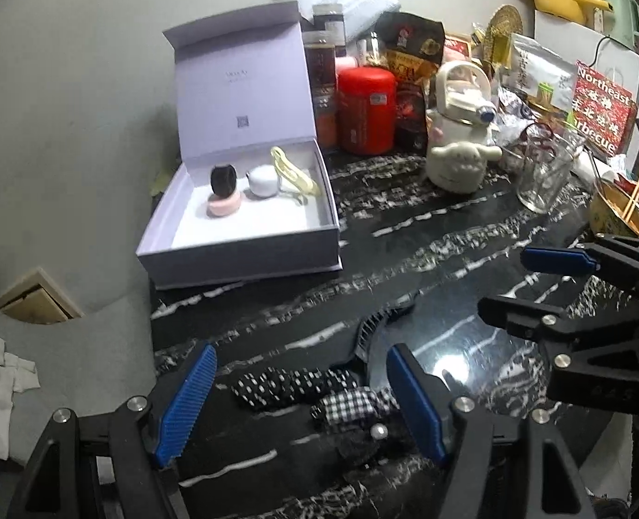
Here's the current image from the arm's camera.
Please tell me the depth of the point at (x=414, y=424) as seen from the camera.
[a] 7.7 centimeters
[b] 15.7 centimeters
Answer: [a] 7.7 centimeters
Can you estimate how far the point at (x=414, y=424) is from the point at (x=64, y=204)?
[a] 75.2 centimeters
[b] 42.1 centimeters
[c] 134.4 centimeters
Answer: [a] 75.2 centimeters
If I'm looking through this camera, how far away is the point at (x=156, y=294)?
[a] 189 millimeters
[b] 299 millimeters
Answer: [b] 299 millimeters
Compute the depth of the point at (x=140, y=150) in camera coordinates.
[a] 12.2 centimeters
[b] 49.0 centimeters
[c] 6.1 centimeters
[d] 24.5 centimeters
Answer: [b] 49.0 centimeters
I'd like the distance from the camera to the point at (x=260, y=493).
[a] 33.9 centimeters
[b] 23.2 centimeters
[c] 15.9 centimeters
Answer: [c] 15.9 centimeters
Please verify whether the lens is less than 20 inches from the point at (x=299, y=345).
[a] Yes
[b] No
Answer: [a] Yes
